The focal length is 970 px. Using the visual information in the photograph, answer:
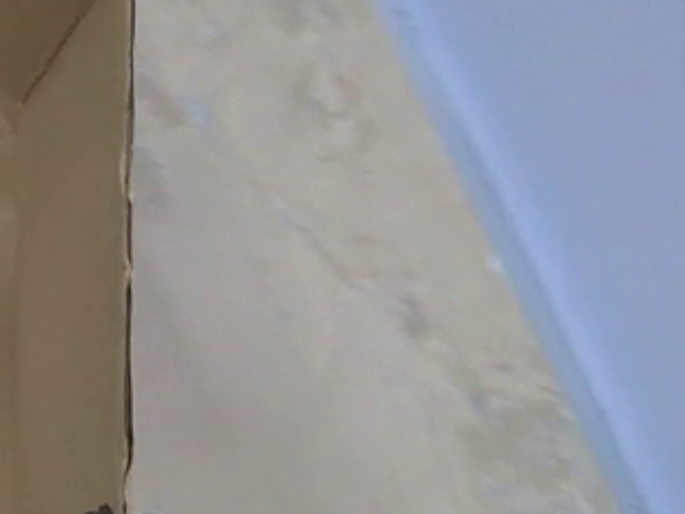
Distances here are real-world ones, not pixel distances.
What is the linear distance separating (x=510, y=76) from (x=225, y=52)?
0.167 metres

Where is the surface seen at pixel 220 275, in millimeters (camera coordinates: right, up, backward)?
(-60, -9, -472)

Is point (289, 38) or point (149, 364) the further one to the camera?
point (289, 38)

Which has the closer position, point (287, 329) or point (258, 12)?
point (287, 329)

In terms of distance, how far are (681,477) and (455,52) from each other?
0.899ft

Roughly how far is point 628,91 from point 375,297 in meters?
0.163

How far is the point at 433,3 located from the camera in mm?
594

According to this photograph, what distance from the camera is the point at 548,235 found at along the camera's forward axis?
0.591 m

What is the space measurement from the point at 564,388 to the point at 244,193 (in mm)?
218

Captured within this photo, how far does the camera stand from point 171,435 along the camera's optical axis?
434mm

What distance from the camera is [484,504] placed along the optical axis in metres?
0.520

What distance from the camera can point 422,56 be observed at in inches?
23.17

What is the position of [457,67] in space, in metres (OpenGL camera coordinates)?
(0.063, 0.109, -0.595)

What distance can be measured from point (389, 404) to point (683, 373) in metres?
0.169

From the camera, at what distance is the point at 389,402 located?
1.658ft

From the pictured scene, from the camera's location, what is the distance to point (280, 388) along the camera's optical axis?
1.549 feet

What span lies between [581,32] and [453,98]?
0.082m

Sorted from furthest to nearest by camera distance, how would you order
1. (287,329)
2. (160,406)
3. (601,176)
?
(601,176) > (287,329) > (160,406)

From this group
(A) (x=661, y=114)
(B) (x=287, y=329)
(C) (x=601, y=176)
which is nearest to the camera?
(B) (x=287, y=329)

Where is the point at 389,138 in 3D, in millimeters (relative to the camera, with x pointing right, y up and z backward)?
(23, 65, -555)

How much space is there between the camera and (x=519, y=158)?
59.0cm

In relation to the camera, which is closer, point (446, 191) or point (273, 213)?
point (273, 213)

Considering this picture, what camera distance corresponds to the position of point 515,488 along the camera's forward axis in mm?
535
